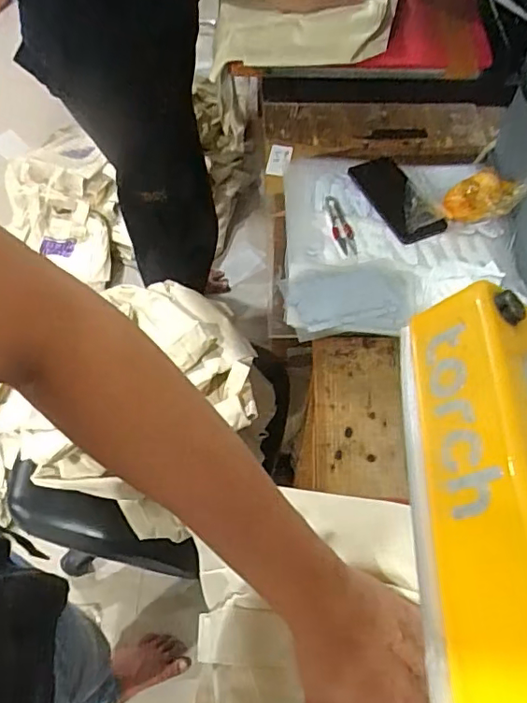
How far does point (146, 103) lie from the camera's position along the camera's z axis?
984 millimetres

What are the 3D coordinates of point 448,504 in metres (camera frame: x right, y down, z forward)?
(0.059, 0.049, 0.171)

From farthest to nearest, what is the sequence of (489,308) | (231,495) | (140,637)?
1. (140,637)
2. (231,495)
3. (489,308)

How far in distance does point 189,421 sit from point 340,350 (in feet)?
1.265

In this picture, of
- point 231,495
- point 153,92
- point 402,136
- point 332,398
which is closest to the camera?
point 231,495

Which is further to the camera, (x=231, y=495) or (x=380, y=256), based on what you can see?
(x=380, y=256)

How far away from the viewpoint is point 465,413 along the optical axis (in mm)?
180

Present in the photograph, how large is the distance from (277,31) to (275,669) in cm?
76.7

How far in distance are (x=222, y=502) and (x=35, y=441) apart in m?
0.605

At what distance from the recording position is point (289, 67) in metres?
0.770

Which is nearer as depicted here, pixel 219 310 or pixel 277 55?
pixel 277 55

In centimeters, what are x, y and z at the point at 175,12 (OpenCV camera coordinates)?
(-13.3, -51.1, 81.7)

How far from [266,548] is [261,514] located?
0.86 inches

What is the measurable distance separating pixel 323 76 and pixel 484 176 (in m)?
0.274

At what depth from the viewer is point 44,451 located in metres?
0.811

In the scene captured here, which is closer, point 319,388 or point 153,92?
point 319,388

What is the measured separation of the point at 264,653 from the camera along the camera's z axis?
366mm

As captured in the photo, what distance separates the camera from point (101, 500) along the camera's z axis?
88.0 centimetres

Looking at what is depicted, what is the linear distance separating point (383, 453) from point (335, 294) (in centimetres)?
21.2

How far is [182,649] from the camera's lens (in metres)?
1.160

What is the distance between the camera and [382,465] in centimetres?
58.1

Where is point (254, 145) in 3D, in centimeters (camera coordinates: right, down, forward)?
(-2.8, -65.5, 171.6)

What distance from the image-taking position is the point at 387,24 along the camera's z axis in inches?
29.89
